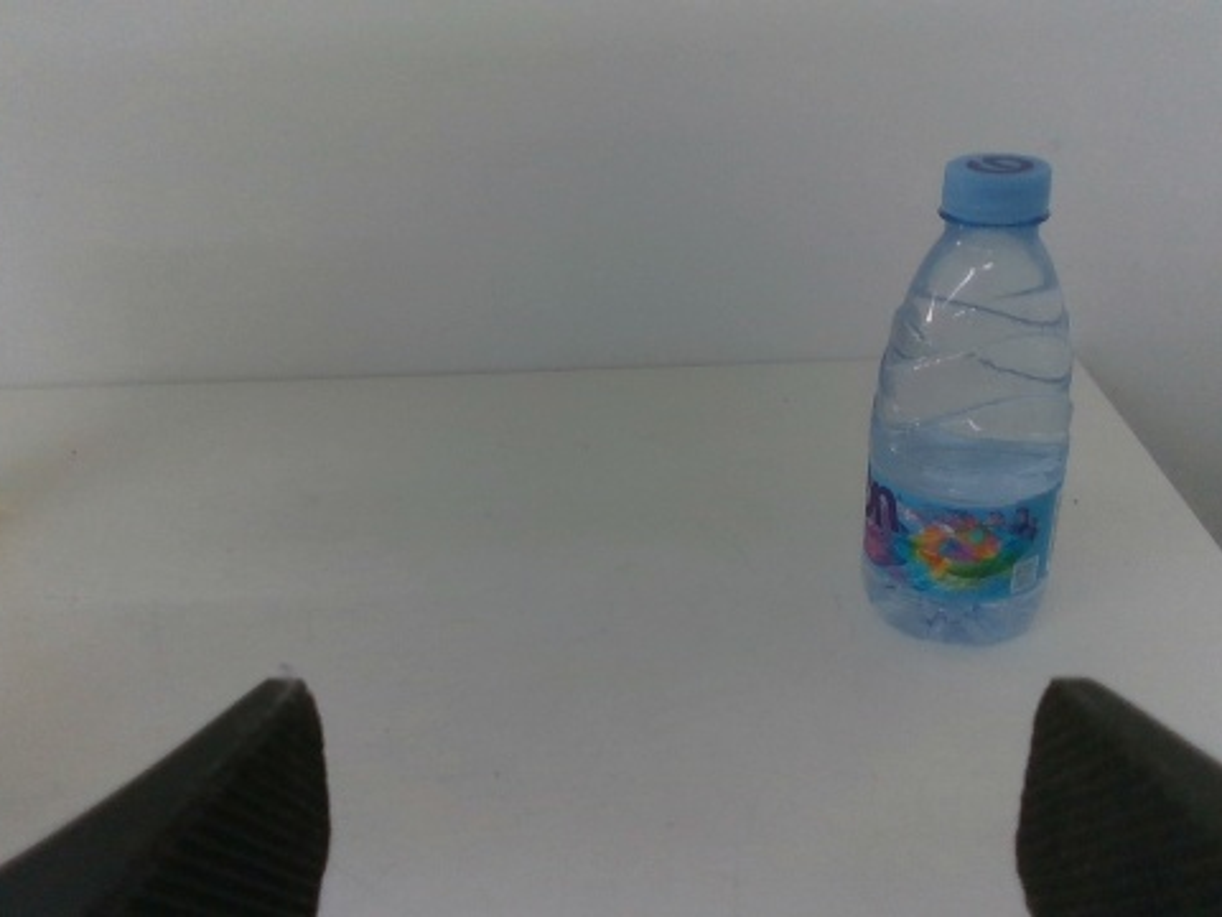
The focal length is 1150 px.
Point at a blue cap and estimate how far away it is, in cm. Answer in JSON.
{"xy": [996, 182], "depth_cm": 33.2}
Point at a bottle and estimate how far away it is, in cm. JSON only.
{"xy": [973, 398], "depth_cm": 36.2}
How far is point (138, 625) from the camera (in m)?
0.447
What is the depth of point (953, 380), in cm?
36.2
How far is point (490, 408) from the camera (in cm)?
61.2
